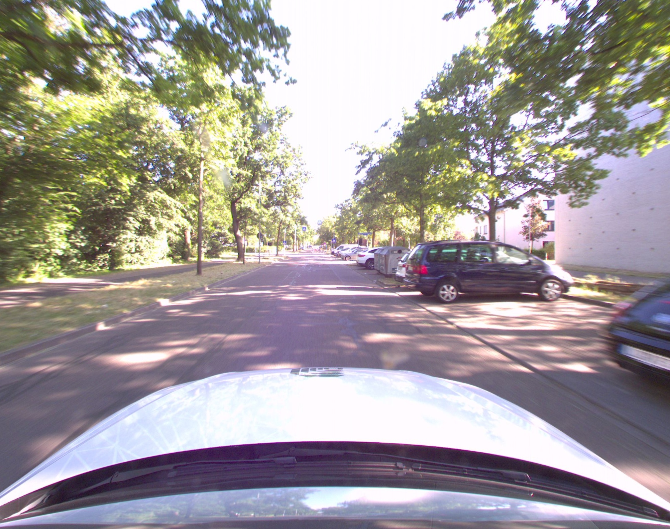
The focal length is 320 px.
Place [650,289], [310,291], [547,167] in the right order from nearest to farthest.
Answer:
[650,289] → [310,291] → [547,167]

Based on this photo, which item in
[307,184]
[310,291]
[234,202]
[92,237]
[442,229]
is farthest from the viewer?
[442,229]

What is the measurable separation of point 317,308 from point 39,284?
1188cm

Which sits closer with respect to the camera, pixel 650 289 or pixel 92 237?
pixel 650 289

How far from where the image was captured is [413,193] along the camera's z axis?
1532 centimetres

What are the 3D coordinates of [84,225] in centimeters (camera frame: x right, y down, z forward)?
(-1613, -244, 1952)

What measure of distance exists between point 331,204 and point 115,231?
38.4 metres

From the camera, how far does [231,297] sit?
10517mm

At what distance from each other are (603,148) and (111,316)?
19.2 metres

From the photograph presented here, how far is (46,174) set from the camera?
9.98m

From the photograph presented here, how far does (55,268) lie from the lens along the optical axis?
52.3 feet

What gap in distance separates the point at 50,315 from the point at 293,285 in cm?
782

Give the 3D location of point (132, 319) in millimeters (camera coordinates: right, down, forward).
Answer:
(-4902, 1315, 7512)

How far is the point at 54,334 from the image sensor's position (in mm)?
5711

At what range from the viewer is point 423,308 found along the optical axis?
8.62m

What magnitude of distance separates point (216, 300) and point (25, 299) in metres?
5.33

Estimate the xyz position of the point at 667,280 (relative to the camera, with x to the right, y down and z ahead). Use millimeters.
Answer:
(3566, 157, 3770)

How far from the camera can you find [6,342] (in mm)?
4994

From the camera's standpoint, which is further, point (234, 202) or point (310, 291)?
point (234, 202)

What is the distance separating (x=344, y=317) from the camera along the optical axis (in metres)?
7.18

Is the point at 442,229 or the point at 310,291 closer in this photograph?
the point at 310,291

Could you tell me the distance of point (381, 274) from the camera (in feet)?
62.0

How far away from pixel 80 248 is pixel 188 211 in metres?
9.48
